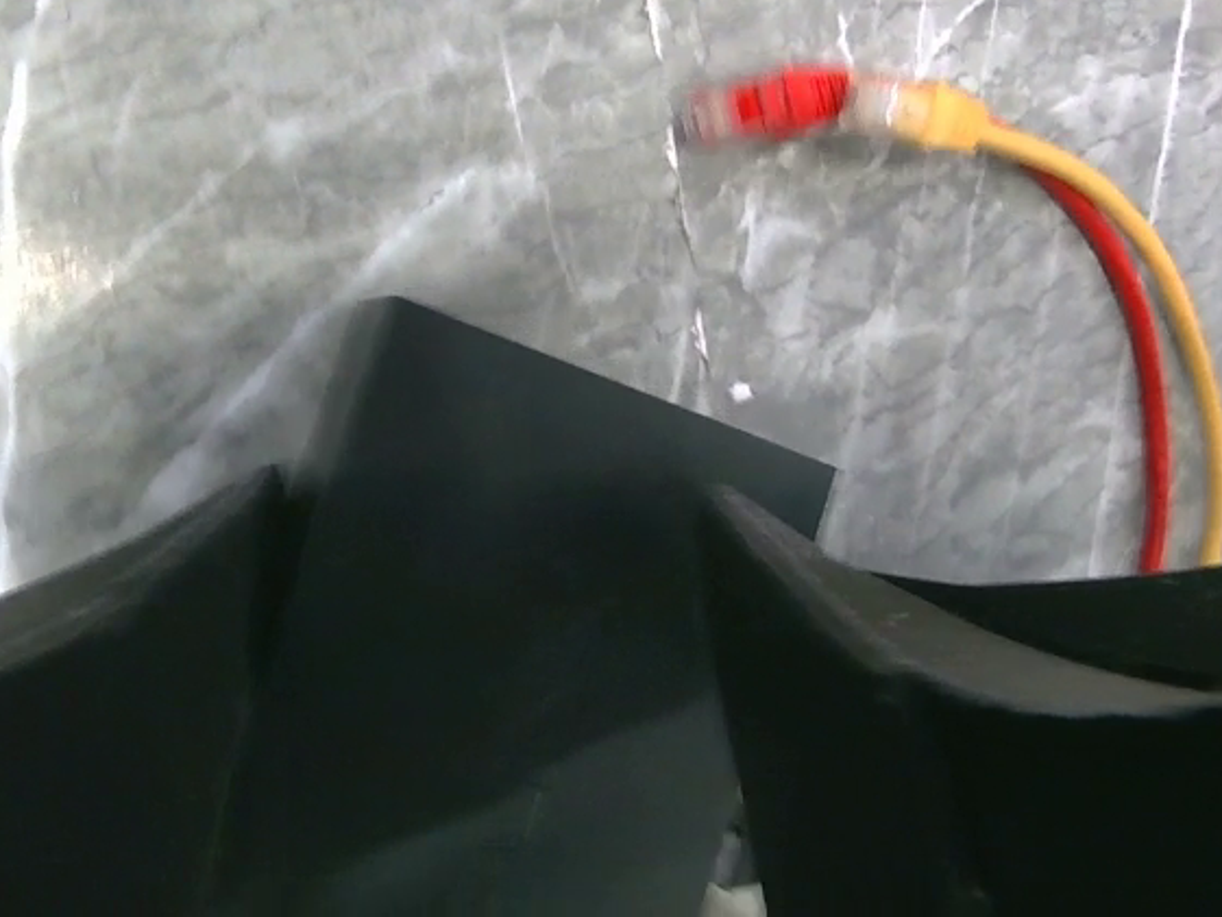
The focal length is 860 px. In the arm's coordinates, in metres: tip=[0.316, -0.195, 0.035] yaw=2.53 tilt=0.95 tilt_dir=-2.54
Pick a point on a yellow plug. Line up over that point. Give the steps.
Yellow plug: at (935, 116)
Where the gripper would land: (494, 501)
Gap right in the picture ≈ 0.122 m
Gap up in the picture ≈ 0.088 m
Picture right, in the arm's axes = (cos(yaw), sin(yaw)) = (cos(2.53), sin(2.53)) = (-0.819, 0.574)
Picture up, in the arm's axes = (-sin(yaw), cos(yaw)) = (-0.574, -0.819)
Move = gap right × picture right + gap up × picture up = 0.122 × (-0.819, 0.574) + 0.088 × (-0.574, -0.819) = (-0.150, -0.002) m
Goal = tip + move = (0.316, -0.195) + (-0.150, -0.002) = (0.166, -0.197) m
Distance to move = √((-0.150)² + (-0.002)²) = 0.150 m
Lined up already (within 0.02 m)? 0.150 ≥ 0.02, so no
